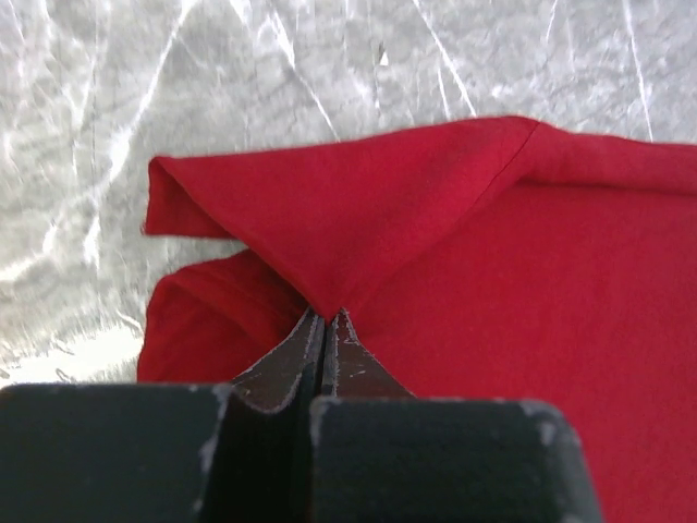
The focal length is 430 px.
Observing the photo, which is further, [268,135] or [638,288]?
[638,288]

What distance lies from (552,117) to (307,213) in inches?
8.36

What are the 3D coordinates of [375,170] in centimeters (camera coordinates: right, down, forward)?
(1.4, -4.7, 21.4)

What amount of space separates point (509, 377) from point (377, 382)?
201mm

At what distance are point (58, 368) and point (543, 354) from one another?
0.857 feet

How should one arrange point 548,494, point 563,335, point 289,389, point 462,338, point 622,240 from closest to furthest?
point 548,494, point 289,389, point 462,338, point 563,335, point 622,240

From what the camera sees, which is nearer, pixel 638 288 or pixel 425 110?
pixel 425 110

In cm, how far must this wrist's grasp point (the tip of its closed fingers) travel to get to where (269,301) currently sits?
5.4

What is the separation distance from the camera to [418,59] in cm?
26.6

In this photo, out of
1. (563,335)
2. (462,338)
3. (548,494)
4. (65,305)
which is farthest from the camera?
(563,335)

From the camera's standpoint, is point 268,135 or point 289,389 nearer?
point 289,389

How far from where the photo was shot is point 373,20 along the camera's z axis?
25.6cm

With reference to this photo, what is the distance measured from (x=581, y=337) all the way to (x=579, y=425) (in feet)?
0.19

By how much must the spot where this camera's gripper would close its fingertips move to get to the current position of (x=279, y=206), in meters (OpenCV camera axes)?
(-0.025, -0.044, 0.048)

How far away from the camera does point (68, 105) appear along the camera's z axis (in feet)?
0.62

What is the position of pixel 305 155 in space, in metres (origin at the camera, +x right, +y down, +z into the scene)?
(-0.020, -0.054, 0.211)

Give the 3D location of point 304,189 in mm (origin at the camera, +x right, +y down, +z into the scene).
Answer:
(-20, -36, 203)

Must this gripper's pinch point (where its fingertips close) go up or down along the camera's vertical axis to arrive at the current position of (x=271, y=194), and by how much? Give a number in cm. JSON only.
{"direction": "up", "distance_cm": 5.0}

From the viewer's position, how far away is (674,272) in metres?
0.32

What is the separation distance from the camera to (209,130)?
0.21m

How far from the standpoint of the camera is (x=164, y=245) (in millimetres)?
196

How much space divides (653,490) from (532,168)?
0.23 metres

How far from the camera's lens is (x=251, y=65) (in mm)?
223

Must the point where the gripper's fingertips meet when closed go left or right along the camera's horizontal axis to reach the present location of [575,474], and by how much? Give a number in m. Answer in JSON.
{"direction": "right", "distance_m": 0.022}

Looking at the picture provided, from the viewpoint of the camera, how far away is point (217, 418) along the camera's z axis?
35 mm

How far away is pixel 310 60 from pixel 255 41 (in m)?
0.03

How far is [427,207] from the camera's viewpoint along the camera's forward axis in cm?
21.6
